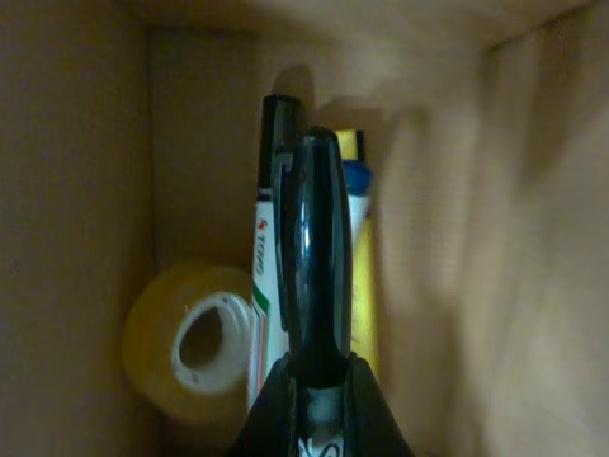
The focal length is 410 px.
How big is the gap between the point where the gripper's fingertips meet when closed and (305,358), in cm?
2.1

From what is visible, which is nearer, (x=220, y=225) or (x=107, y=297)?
(x=107, y=297)

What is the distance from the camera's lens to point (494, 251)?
5.96 inches

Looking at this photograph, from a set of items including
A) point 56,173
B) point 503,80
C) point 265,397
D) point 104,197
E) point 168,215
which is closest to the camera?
point 265,397

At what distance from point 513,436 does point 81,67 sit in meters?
0.17

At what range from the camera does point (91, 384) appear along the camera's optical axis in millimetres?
123

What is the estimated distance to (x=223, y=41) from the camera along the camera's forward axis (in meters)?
0.16

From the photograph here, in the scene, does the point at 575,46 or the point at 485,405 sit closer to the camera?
the point at 575,46

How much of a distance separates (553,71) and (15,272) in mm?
148

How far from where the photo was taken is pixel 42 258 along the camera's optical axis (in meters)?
0.10

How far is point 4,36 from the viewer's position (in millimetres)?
80

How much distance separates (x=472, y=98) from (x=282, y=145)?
8.1 centimetres

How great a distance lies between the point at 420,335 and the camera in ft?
0.61

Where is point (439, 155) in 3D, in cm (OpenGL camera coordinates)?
(5.7, 3.1, -17.0)

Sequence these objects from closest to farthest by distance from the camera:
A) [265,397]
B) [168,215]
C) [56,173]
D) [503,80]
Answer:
[265,397] < [56,173] < [503,80] < [168,215]

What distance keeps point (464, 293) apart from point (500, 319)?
3.1 cm

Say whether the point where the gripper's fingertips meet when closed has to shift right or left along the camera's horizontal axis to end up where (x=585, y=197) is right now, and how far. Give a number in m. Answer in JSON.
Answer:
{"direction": "right", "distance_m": 0.069}

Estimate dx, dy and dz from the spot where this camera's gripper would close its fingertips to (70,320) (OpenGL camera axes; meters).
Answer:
(-0.065, 0.011, -0.014)

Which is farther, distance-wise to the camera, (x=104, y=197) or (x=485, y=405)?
(x=485, y=405)

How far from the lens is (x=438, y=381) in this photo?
192 mm

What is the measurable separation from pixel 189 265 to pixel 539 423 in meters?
0.13

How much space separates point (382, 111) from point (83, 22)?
106 millimetres

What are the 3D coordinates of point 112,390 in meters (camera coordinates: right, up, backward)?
(-0.063, -0.053, -0.137)

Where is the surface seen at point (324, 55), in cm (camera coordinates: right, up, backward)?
(0.8, 6.8, -16.0)

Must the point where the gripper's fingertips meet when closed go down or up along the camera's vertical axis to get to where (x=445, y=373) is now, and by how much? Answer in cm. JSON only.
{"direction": "down", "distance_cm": 3.4}

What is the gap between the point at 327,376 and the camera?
0.08m

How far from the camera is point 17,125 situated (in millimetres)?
85
